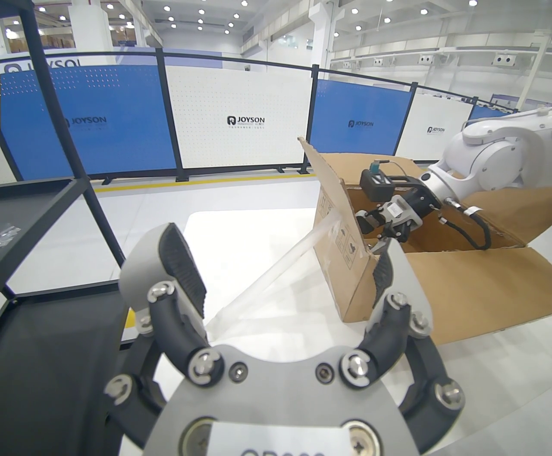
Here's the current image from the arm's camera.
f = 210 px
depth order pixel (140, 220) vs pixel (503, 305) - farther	pixel (140, 220)
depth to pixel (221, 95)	1.99 meters
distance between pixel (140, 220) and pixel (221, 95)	1.41 meters
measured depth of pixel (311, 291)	0.42 meters
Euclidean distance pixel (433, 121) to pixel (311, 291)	3.63 meters
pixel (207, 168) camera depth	2.34 meters
